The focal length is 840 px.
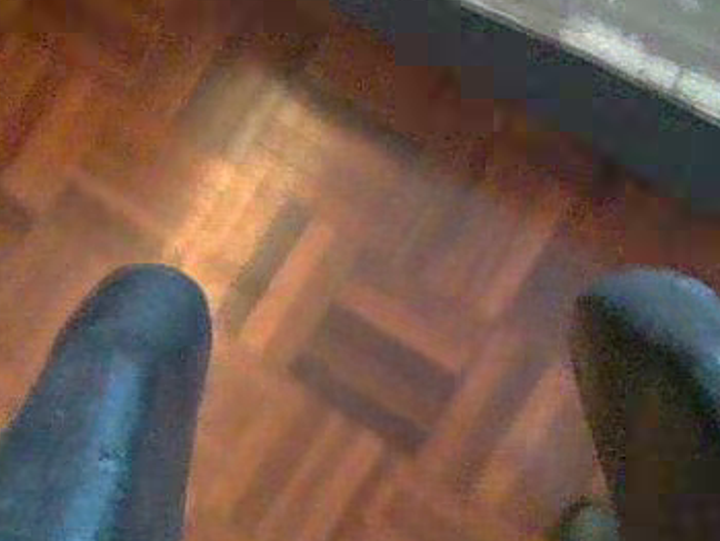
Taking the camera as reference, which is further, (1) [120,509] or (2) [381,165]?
(2) [381,165]

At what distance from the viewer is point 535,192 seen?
0.678 m

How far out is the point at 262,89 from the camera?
69.8cm

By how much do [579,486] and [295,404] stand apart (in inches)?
9.19

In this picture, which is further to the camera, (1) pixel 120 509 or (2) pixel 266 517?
(2) pixel 266 517

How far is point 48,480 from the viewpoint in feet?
0.197

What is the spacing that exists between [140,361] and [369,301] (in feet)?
1.980

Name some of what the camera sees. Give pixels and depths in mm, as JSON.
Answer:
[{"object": "parquet floor", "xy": [289, 241], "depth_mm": 685}]

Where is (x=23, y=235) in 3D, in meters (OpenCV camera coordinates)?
(-0.294, -0.030, 0.708)

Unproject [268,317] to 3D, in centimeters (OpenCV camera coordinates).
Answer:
(-7.7, 3.9, 68.0)

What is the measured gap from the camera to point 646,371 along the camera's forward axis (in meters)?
0.085

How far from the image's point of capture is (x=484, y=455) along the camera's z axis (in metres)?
0.661

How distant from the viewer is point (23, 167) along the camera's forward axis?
0.717 meters

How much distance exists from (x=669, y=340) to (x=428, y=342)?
59.2cm

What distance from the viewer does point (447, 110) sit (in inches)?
27.06

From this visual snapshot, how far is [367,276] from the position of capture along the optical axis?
26.72 inches

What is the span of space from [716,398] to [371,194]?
2.026 feet
